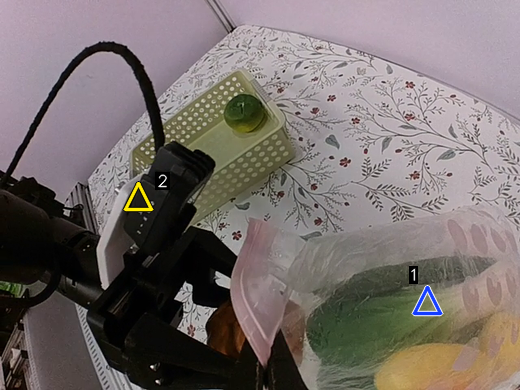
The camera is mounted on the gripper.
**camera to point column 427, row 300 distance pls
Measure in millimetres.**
238

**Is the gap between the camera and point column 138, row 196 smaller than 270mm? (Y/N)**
Y

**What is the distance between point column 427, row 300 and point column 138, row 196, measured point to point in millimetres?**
281

